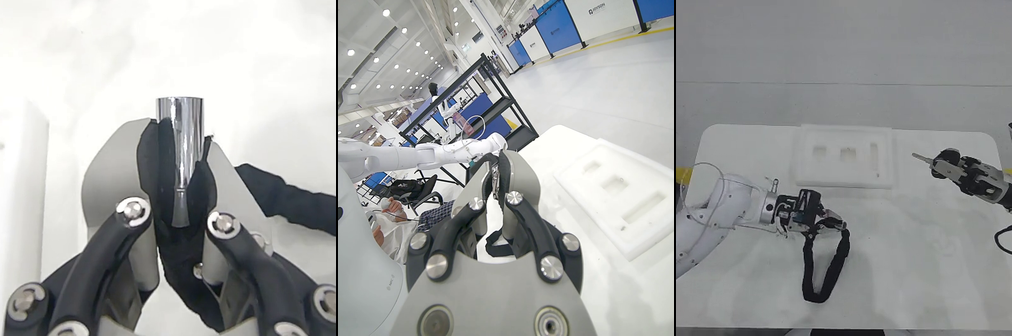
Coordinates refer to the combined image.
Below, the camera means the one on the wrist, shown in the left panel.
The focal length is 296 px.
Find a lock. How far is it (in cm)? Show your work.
Pixel: (181, 153)
Edges: (179, 96), (184, 226)
Size in pixels = √((184 − 179)² + (226 − 96)²) = 130 px
Actual size ≈ 5.1 cm
Distance from the camera = focal length × actual size / size in pixels = 296 × 5.1 / 130 = 11.6 cm
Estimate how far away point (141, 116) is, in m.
0.32
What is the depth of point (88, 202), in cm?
9.3
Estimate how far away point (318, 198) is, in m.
0.24
